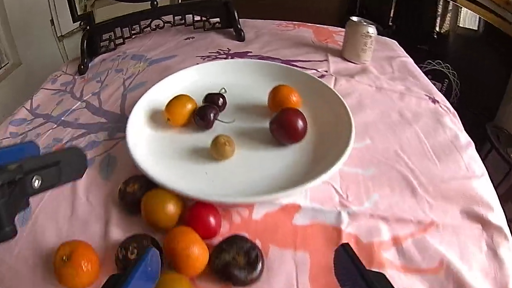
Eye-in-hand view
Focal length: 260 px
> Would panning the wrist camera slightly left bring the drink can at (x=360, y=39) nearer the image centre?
no
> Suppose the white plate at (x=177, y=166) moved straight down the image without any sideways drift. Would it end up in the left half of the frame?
yes
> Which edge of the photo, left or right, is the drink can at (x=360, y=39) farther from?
left
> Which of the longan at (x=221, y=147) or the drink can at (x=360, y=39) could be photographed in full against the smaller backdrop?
the longan
